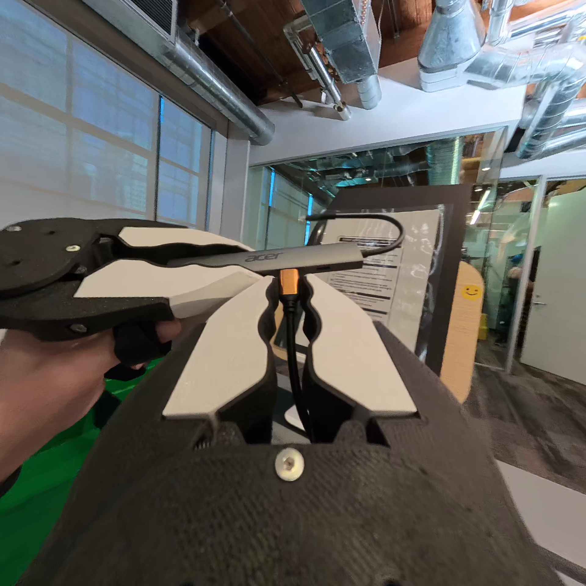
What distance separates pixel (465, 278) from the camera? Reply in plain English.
From the viewpoint of this photo, pixel (465, 278) is 37.9 cm away.
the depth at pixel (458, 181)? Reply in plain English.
From the lens, pixel (458, 181) is about 437.6 cm away.
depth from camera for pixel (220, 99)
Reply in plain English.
The range from the camera to pixel (220, 99) is 257.8 cm.
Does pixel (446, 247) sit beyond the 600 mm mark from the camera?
No.
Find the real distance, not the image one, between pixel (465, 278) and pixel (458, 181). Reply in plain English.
The direct distance between pixel (465, 278) and pixel (458, 181) works out to 519.5 cm.
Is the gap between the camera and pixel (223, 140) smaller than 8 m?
Yes.
